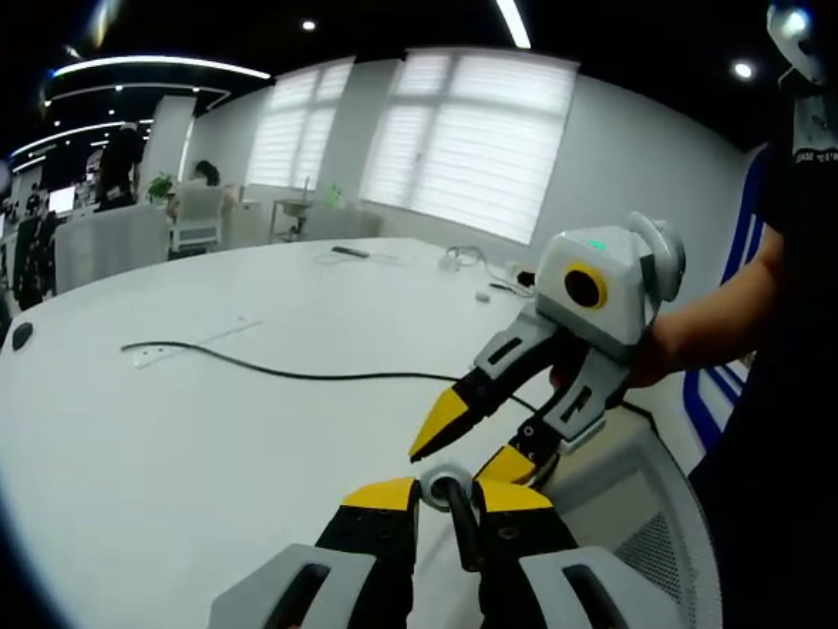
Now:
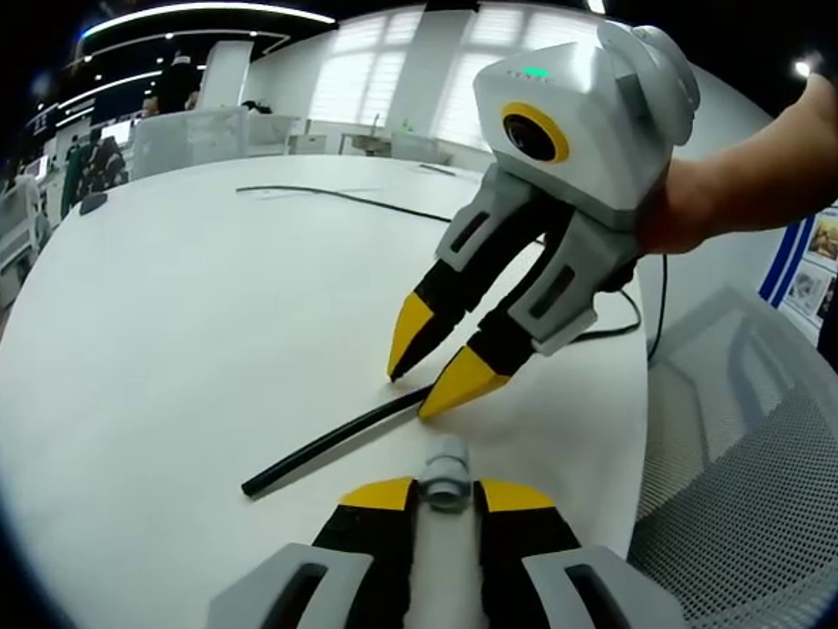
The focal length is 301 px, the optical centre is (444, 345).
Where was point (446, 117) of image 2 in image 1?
[373, 177]
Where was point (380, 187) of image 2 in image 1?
[260, 315]
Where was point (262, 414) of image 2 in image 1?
out of view
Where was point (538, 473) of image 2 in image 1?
out of view
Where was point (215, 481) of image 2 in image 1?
out of view
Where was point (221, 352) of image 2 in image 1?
out of view
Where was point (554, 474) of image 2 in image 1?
out of view
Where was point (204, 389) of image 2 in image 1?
out of view
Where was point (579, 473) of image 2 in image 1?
out of view
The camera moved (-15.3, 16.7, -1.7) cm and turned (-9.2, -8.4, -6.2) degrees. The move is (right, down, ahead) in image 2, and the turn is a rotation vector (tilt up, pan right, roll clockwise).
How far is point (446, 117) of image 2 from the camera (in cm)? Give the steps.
In image 1: (373, 177)
Lens distortion: too large to triangulate
Depth ≈ 242.9 cm
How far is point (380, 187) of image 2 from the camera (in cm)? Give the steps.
In image 1: (260, 315)
Lens distortion: too large to triangulate
Depth ≈ 61.0 cm
